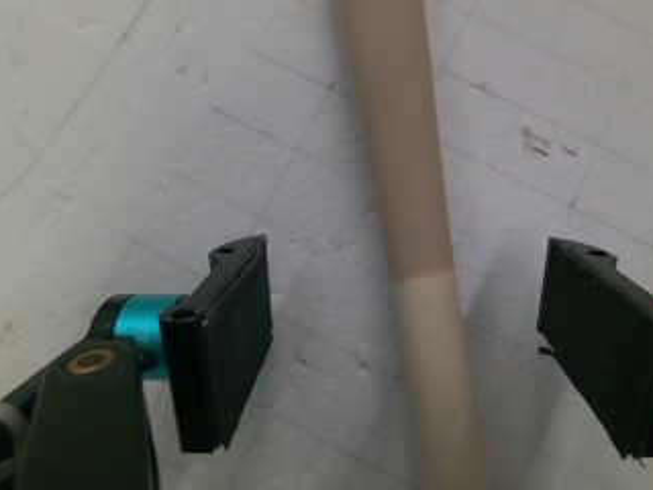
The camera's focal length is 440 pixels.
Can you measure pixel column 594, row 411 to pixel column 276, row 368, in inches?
Estimated: 3 inches.
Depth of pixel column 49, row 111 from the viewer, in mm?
Roughly 119 millimetres.
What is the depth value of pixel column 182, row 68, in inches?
About 5 inches.
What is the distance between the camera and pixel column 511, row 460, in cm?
10 centimetres.
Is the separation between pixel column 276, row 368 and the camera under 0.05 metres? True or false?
False.
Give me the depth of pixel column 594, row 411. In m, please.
Roughly 0.07 metres.
